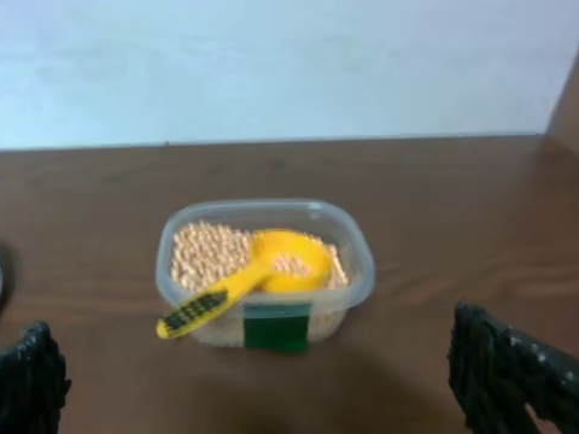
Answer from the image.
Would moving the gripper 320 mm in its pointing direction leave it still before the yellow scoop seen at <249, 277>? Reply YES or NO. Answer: NO
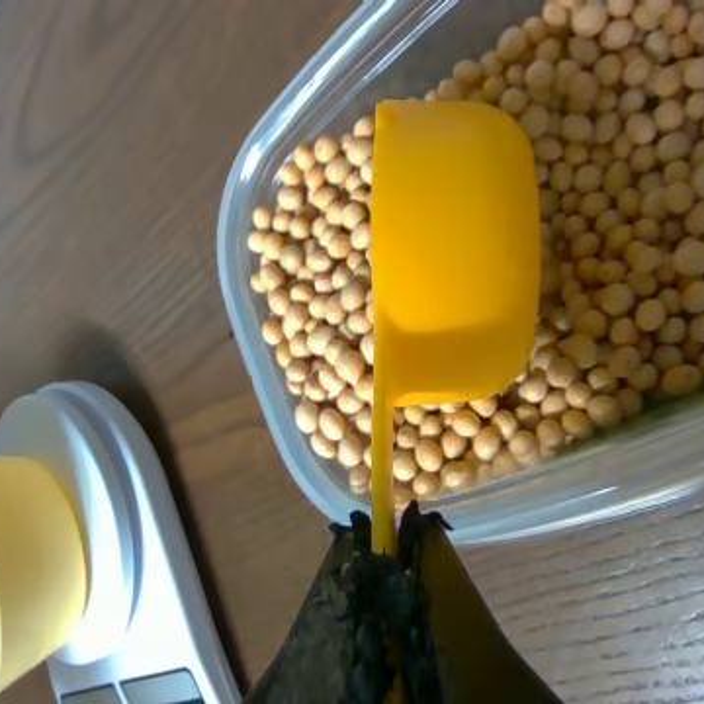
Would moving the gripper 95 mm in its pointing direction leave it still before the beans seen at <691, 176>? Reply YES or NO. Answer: NO
